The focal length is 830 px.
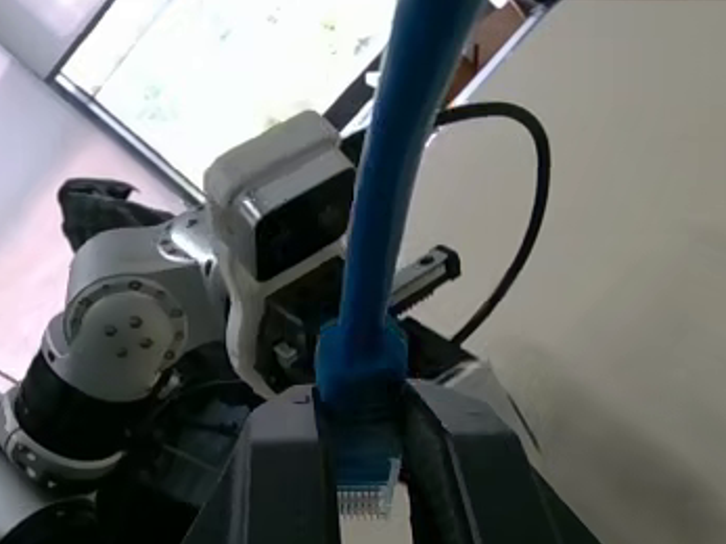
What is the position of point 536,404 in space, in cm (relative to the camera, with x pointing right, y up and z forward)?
(7.8, -6.1, 37.9)

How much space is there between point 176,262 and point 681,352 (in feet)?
0.680

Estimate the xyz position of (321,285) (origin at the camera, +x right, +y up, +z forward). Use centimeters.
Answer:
(-1.4, -0.5, 28.1)

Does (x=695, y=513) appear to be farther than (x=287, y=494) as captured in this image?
Yes

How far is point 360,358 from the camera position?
9.5cm

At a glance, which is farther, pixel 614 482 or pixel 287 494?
pixel 614 482

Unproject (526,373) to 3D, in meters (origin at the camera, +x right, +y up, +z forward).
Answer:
(0.077, -0.049, 0.399)

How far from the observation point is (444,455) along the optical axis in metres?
0.076

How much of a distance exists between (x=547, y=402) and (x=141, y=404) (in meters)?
0.187

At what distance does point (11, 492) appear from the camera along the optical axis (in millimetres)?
394

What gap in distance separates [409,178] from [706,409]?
0.884 ft

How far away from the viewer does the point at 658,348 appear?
351 millimetres

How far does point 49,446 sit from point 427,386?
1.123ft

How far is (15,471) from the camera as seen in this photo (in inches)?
15.83

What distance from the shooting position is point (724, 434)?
29.5cm

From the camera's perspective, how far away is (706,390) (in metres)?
0.316

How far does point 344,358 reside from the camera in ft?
0.312

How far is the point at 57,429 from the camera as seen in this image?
1.259ft

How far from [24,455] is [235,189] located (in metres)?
0.223

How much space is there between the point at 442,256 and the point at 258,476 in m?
0.273
